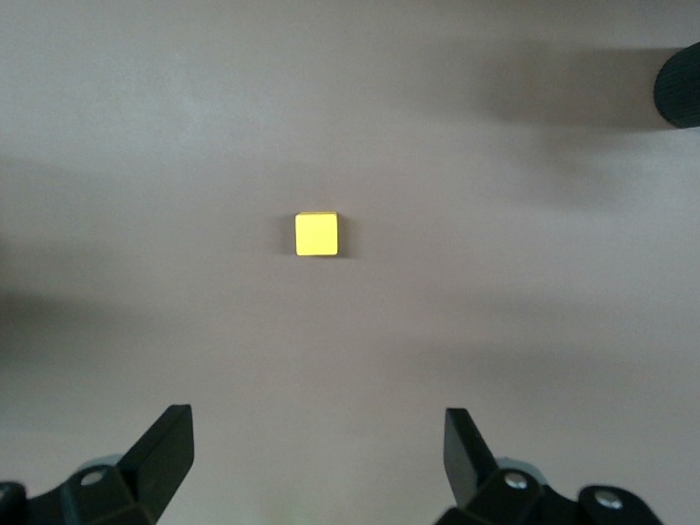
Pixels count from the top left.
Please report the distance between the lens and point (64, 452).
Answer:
63.4 centimeters from the camera.
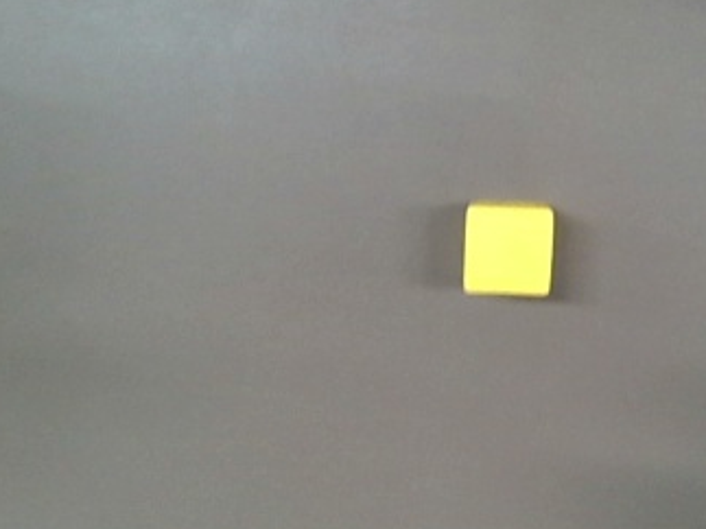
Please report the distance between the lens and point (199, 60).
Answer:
54.7 centimeters from the camera.
